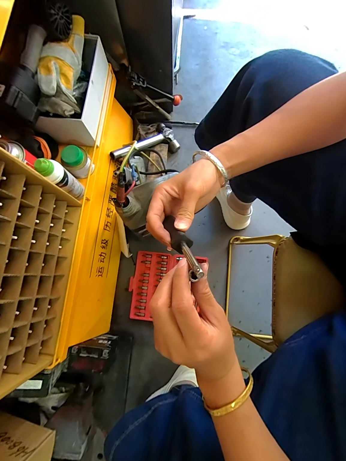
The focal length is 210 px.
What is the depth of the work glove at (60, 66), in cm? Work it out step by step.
Opposite edges: (72, 15), (66, 117)
Physical span parallel to the image plane: about 23.5 cm
Apparent span = sqrt((72 - 66)^2 + (117 - 15)^2) = 102 px
Depth = focal length * physical span / apparent span = 210 * 23.5 / 102 = 48.4 cm
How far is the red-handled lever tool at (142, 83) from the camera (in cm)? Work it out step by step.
Opposite edges: (120, 66), (181, 101)
Physical span parallel to the image plane: about 24.1 cm
Apparent span = sqrt((181 - 120)^2 + (101 - 66)^2) = 70 px
Depth = focal length * physical span / apparent span = 210 * 24.1 / 70 = 72.3 cm
